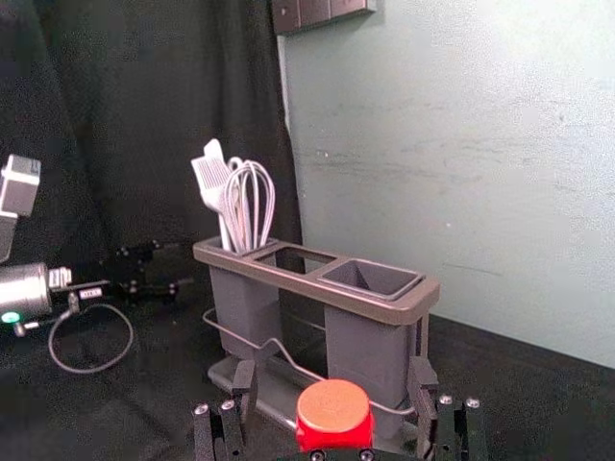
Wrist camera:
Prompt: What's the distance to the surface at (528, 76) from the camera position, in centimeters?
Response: 62.7 centimeters

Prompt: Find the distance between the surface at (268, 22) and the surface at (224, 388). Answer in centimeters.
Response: 81.8 centimeters

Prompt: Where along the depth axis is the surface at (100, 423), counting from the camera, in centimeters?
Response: 37.1 centimeters

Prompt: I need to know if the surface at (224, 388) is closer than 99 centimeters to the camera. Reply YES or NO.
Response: YES

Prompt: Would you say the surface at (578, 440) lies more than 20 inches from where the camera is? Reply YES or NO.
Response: NO

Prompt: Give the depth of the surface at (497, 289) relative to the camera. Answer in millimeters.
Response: 768 millimeters

